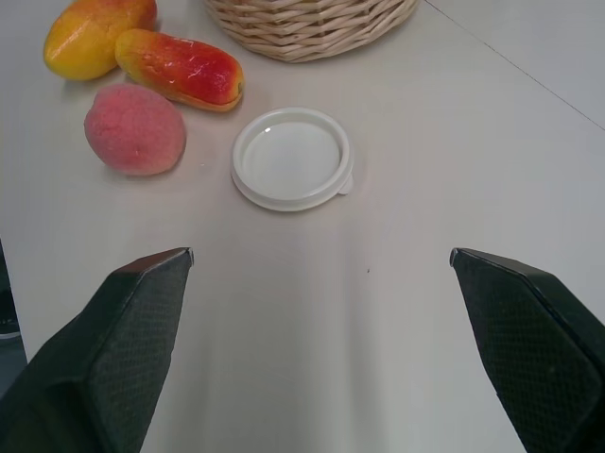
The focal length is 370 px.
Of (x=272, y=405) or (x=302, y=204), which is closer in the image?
(x=272, y=405)

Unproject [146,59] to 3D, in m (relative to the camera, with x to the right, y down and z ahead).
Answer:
(-0.111, -0.122, 0.272)

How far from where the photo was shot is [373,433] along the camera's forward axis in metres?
0.18

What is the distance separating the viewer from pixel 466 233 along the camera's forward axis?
230 mm

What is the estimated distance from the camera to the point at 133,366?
0.07m

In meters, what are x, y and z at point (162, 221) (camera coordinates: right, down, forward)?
(-0.091, -0.003, 0.252)

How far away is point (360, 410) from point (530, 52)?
0.30m

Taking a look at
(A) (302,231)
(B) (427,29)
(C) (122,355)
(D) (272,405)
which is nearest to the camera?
(C) (122,355)

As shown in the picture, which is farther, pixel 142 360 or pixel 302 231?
pixel 302 231

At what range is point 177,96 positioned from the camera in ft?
0.92

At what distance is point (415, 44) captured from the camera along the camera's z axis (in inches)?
12.25

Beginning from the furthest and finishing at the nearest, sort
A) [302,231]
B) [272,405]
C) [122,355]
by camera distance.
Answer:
[302,231]
[272,405]
[122,355]

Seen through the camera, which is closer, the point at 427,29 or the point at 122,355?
the point at 122,355

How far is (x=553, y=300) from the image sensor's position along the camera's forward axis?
0.07 meters

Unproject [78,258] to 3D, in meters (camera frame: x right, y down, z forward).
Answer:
(-0.143, 0.021, 0.243)

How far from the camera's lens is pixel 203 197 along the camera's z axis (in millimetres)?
258

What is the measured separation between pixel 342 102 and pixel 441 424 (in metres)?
0.22

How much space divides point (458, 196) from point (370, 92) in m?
0.11

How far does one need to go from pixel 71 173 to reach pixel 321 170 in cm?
18.6

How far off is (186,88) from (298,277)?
0.16 metres

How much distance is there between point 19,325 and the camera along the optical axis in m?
0.23

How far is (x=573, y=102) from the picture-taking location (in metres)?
0.27

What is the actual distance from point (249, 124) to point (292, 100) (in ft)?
0.14
